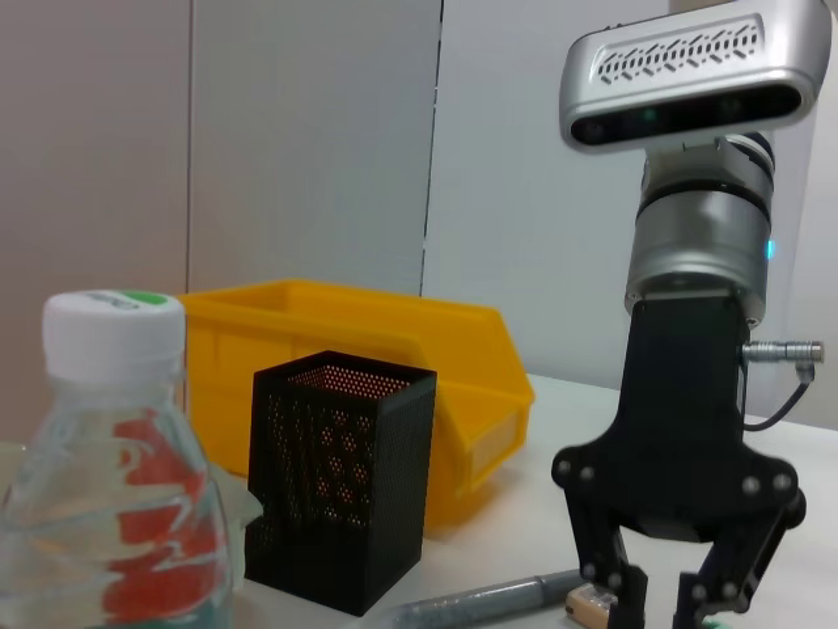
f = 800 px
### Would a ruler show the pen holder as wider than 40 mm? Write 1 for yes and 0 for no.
1

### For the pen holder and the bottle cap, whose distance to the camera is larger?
the pen holder

